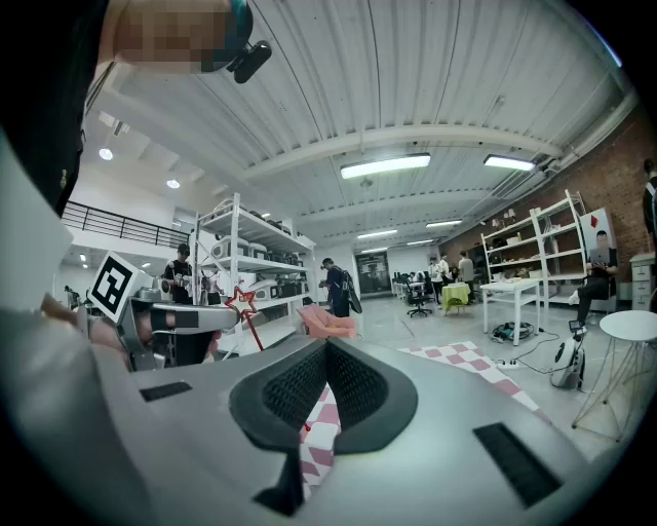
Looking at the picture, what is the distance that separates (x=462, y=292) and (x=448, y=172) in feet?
8.201

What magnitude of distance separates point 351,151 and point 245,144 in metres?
1.435

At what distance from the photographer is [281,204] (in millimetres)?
3302

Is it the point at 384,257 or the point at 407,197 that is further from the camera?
the point at 384,257

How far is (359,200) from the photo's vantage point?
3457mm

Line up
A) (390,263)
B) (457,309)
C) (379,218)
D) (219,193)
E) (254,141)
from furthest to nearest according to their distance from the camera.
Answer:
(390,263) > (379,218) > (457,309) > (219,193) > (254,141)

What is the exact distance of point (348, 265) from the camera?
217.61 inches

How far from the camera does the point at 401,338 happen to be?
8.056ft

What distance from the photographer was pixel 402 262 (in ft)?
18.178

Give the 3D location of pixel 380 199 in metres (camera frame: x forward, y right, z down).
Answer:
(3.436, 1.242, -1.467)

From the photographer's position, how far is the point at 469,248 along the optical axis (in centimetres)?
421.9

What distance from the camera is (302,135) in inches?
62.64

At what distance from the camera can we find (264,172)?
1.910m

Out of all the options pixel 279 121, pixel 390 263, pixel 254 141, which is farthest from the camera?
pixel 390 263

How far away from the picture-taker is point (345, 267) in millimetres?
5544

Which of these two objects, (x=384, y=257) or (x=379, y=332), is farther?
(x=384, y=257)

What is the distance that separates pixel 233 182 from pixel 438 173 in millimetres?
3612

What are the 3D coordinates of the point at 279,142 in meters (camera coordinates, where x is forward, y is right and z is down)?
(1.652, -0.620, -1.530)

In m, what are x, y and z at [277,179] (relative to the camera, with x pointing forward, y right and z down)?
(2.405, -0.864, -1.410)

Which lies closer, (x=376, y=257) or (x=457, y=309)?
(x=457, y=309)

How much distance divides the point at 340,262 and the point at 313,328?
3.919 m

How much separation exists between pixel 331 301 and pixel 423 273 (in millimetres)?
4349

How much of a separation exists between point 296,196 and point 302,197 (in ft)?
0.446
